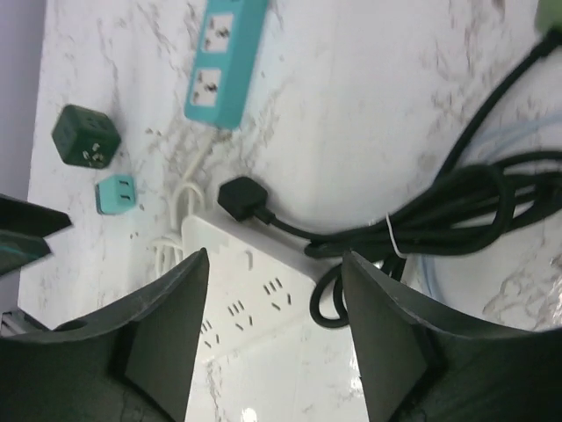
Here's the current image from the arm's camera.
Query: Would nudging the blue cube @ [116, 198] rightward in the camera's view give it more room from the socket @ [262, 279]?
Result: no
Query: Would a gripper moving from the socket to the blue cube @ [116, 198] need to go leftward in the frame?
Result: yes
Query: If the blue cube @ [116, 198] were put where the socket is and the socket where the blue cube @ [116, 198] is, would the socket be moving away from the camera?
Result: yes
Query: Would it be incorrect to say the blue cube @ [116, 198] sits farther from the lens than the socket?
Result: no
